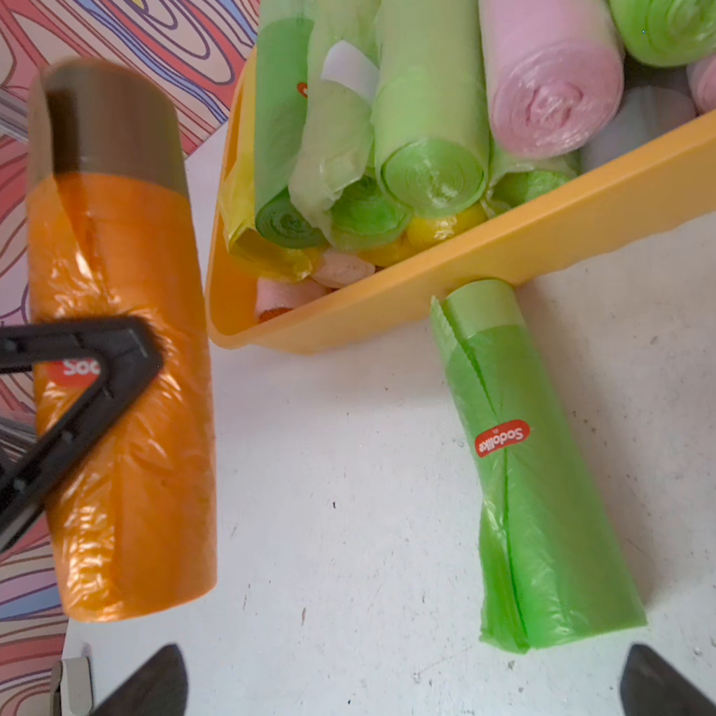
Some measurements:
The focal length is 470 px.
> Is the left half of the image free of the green roll near <563, 594>? Format: JSON
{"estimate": "yes"}
> For the quickest grab of the green roll near <563, 594>, should the gripper parked at the right or left edge of the picture be used? Format: JSON
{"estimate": "right"}
> Suppose a check flags an error unless the orange roll near <110, 215> sits right of the gripper from the camera's view. Would the check pass? Format: JSON
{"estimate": "no"}
